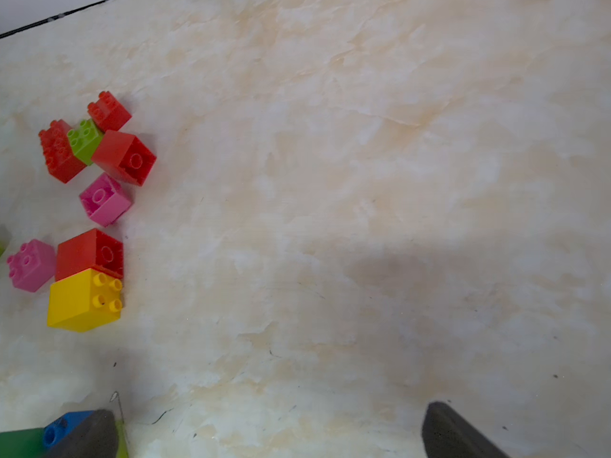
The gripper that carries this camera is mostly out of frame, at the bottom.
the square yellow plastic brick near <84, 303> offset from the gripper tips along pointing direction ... 0.13 meters
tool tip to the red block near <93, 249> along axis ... 0.16 meters
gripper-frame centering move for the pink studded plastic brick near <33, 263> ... left: 0.21 meters; down: 0.05 meters
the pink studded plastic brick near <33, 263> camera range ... 0.28 meters
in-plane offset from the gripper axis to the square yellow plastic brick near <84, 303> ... left: 0.14 meters; down: 0.05 meters
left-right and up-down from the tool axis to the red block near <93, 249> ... left: 0.14 meters; down: 0.03 meters
